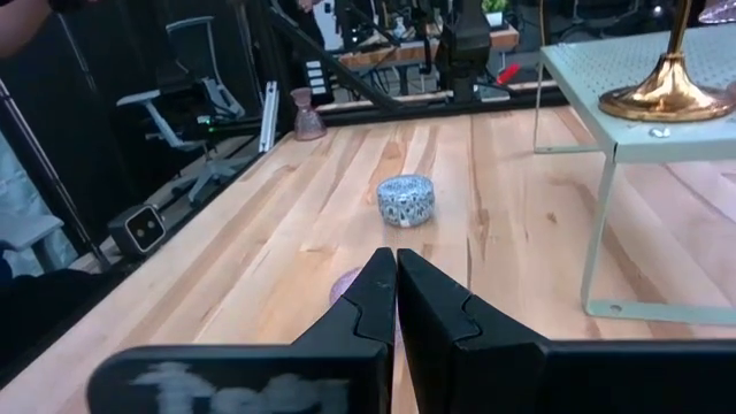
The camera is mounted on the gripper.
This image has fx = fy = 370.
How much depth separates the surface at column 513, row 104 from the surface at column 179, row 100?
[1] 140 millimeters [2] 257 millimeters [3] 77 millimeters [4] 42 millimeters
[1]

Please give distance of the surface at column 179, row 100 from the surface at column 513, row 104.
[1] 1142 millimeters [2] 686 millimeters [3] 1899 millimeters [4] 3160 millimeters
[2]

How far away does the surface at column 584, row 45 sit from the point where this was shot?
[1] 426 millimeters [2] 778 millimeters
[1]

